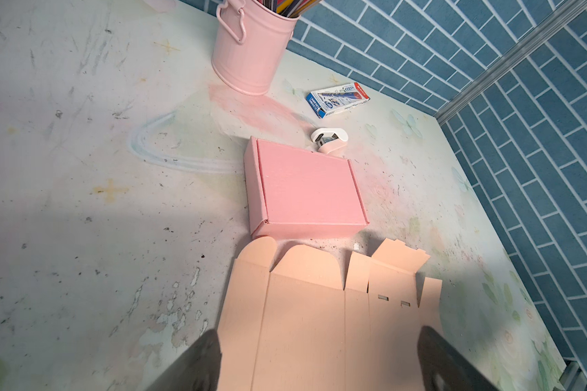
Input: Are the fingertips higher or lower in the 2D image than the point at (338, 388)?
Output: In the 2D image, the fingertips appear higher than the point at (338, 388).
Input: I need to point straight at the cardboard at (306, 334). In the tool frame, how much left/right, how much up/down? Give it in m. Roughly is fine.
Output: Go 0.01 metres to the left and 0.14 metres down.
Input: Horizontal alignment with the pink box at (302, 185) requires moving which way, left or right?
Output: Left, no doubt.
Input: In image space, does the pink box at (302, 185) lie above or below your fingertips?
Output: The pink box at (302, 185) appears above the fingertips in the image.
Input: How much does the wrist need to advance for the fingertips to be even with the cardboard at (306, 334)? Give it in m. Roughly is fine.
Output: Approximately 0.10 metres.
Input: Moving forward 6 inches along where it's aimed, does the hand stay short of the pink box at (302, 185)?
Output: yes
